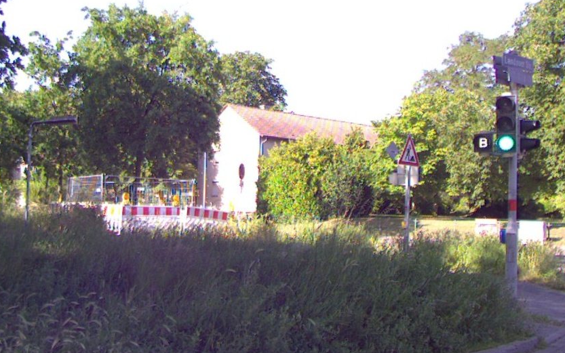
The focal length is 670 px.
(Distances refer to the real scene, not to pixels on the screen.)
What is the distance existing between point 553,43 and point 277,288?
27.3 metres

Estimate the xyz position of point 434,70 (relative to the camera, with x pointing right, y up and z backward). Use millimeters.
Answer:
(11877, 8055, -55081)

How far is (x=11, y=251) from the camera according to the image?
7363 millimetres

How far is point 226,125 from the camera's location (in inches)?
2387

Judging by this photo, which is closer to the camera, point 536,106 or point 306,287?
point 306,287

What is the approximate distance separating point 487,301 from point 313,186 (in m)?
38.4

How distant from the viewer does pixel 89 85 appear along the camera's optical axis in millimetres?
30033

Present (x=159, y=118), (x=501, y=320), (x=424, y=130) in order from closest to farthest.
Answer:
(x=501, y=320) → (x=159, y=118) → (x=424, y=130)

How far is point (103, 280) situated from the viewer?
6976 mm

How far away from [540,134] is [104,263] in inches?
1192

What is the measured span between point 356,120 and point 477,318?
213 ft

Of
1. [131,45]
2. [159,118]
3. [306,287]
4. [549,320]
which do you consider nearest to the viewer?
[306,287]

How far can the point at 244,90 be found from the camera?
79242 mm

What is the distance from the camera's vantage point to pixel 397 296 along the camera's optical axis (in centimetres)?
689

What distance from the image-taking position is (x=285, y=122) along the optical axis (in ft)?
202

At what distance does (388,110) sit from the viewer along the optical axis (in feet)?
140

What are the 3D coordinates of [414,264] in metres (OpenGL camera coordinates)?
(1.44, -0.95, -7.66)

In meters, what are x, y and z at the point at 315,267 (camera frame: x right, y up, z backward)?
(0.33, -0.91, -7.03)

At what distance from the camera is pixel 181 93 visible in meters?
30.6

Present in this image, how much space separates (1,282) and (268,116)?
54772 millimetres

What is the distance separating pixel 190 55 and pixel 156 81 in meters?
2.15

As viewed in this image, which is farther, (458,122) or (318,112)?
(318,112)

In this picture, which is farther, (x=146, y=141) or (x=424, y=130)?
(x=424, y=130)
